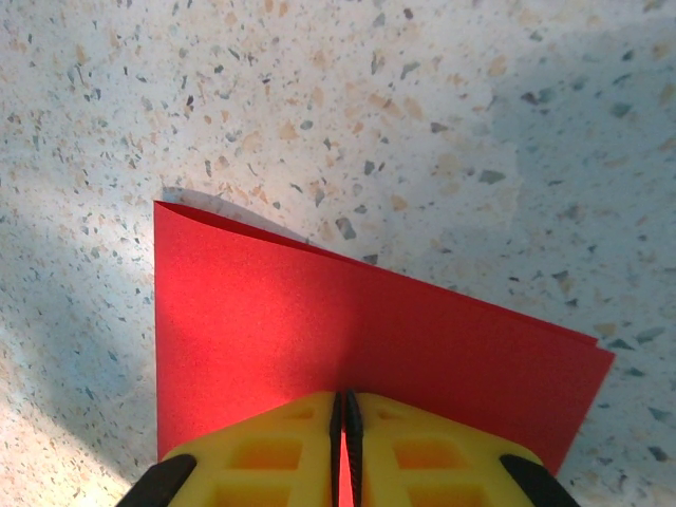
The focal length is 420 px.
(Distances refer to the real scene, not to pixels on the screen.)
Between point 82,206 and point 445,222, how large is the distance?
0.103 metres

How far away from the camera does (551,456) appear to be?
0.244 feet

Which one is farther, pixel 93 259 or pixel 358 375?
pixel 93 259

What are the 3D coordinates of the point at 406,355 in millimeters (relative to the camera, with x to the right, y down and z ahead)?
(13, 19, 81)

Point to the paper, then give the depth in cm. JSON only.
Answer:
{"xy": [318, 318], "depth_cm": 8.8}

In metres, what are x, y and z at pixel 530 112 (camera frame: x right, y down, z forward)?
(0.029, -0.022, 0.061)

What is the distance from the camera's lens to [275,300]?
3.60 inches

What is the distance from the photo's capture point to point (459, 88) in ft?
0.213

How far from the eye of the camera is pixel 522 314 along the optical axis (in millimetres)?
70

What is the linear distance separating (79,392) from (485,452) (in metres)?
0.147

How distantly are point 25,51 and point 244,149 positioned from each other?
0.075 meters

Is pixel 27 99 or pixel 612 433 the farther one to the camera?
pixel 27 99

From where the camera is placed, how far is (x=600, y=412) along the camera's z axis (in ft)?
0.227

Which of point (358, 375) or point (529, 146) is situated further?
point (358, 375)

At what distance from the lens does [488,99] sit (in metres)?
0.063

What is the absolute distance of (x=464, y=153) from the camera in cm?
6.7

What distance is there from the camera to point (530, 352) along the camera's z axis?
71mm

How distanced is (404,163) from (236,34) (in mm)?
42
